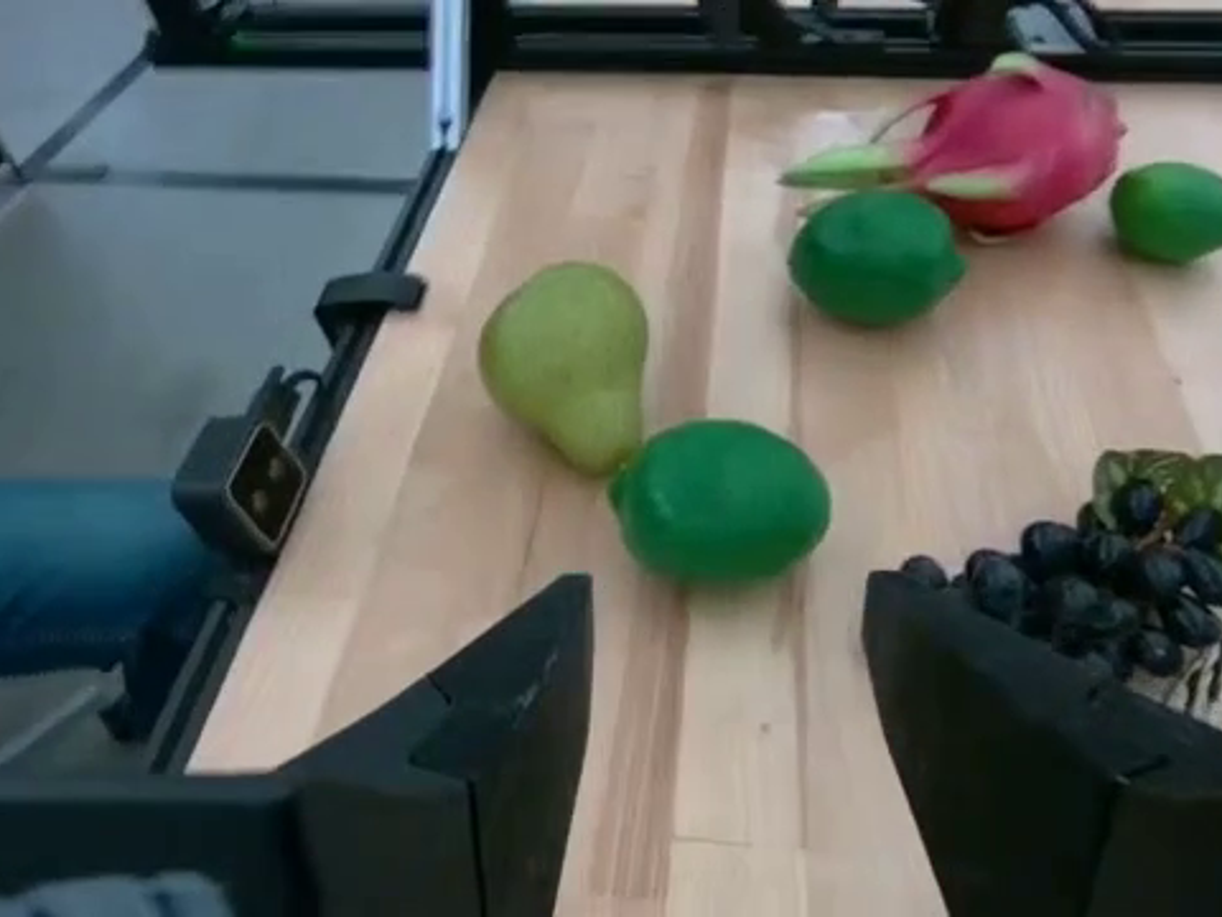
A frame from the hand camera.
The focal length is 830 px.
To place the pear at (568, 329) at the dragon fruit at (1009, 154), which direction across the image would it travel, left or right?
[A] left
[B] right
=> B
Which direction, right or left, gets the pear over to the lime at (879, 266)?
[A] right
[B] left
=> A
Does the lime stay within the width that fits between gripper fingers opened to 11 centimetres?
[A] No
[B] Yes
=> B
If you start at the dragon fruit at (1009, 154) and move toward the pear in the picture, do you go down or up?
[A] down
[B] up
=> A
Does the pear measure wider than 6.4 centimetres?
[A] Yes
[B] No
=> A
